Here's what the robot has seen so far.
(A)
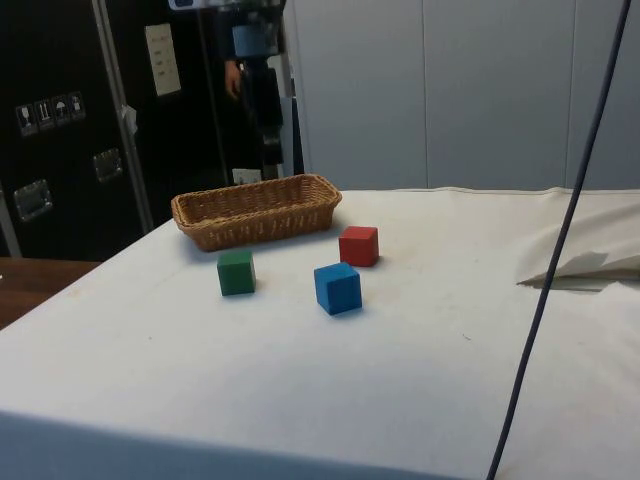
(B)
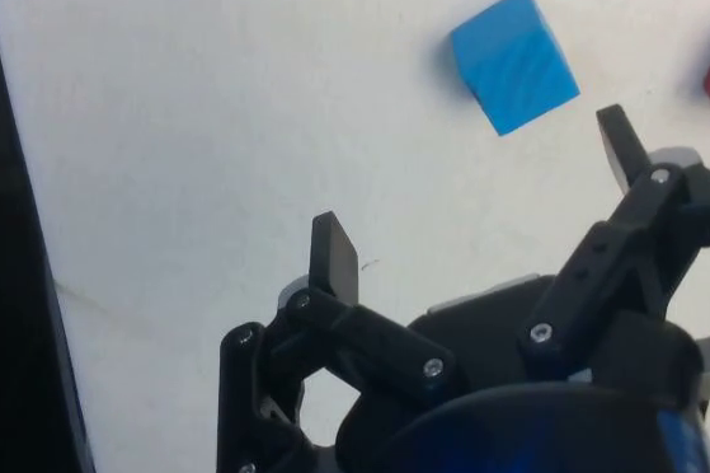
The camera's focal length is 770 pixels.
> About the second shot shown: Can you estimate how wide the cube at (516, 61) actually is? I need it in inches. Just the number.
2.0
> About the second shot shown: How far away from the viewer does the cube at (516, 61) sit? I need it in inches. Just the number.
16.1
